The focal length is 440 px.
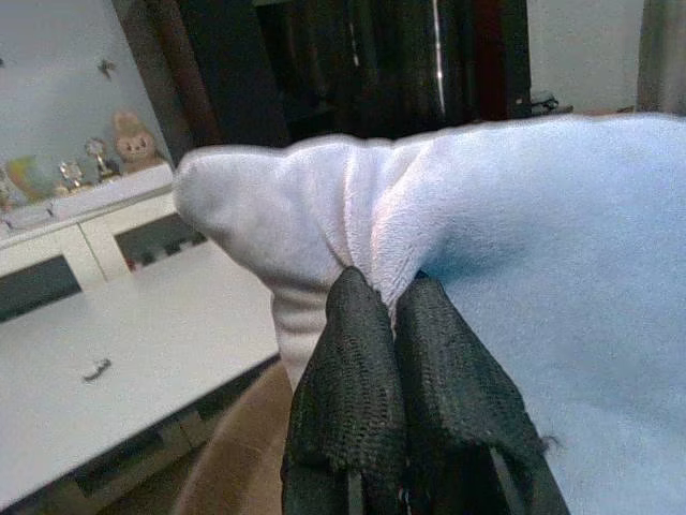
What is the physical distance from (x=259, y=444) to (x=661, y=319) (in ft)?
1.596

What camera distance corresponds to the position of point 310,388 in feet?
0.215

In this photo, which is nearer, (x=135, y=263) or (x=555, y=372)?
(x=555, y=372)

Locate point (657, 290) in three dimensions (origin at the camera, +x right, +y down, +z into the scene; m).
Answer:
(0.075, 0.008, 0.105)

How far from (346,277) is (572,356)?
5.7 centimetres

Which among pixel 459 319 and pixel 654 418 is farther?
pixel 654 418

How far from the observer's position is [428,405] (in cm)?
6.2

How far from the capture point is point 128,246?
115.5 cm

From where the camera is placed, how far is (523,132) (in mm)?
117

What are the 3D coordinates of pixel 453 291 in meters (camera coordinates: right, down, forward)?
(0.025, 0.008, 0.104)

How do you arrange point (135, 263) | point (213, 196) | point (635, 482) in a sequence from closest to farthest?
point (635, 482) → point (213, 196) → point (135, 263)

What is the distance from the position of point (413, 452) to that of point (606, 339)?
0.218 ft

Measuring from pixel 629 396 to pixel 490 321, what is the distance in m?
0.035

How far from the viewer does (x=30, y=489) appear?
19.45 inches

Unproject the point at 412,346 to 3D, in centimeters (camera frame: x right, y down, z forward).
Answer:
(1.1, 1.5, 7.3)

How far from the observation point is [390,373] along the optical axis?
0.066 m

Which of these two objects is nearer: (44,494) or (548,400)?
(548,400)

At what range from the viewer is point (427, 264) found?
0.098 meters

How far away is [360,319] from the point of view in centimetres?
7.5

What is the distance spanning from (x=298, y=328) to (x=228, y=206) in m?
0.037

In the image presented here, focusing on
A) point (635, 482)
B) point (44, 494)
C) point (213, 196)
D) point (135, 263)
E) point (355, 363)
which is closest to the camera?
point (355, 363)

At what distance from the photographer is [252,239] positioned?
114 mm

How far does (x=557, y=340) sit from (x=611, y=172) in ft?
0.150
